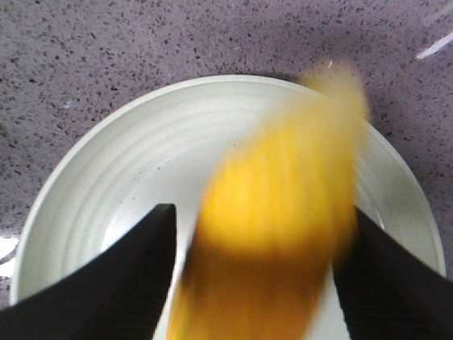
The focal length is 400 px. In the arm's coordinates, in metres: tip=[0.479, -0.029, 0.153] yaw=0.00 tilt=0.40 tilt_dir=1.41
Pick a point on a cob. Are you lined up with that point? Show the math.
Cob: at (278, 217)
Going straight down, the gripper lands at: (258, 234)
Error right in the picture: about 0.003 m
Error up in the picture: about 0.008 m
Picture right, in the arm's axes = (cos(yaw), sin(yaw)) = (cos(0.00), sin(0.00)) = (1.000, 0.000)
Picture up, in the arm's axes = (-sin(yaw), cos(yaw)) = (0.000, 1.000)
Move = error right * picture right + error up * picture up = 0.003 * (1.000, 0.000) + 0.008 * (0.000, 1.000) = (0.003, 0.008) m
Goal = tip + move = (0.479, -0.029) + (0.003, 0.008) = (0.482, -0.021) m
Length of the move = sqrt(0.003^2 + 0.008^2) = 0.009 m
Lined up (within 0.02 m)? 0.009 < 0.02, so yes
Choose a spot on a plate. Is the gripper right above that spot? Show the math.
Plate: at (155, 152)
Going straight down, the gripper lands at: (258, 234)
Error right in the picture: about -0.046 m
Error up in the picture: about 0.022 m
Picture right, in the arm's axes = (cos(yaw), sin(yaw)) = (cos(0.00), sin(0.00)) = (1.000, 0.000)
Picture up, in the arm's axes = (-sin(yaw), cos(yaw)) = (0.000, 1.000)
Move = error right * picture right + error up * picture up = -0.046 * (1.000, 0.000) + 0.022 * (0.000, 1.000) = (-0.046, 0.022) m
Goal = tip + move = (0.479, -0.029) + (-0.046, 0.022) = (0.433, -0.007) m
Length of the move = sqrt((-0.046)^2 + 0.022^2) = 0.051 m
Lined up (within 0.02 m)? 0.051 >= 0.02, so no
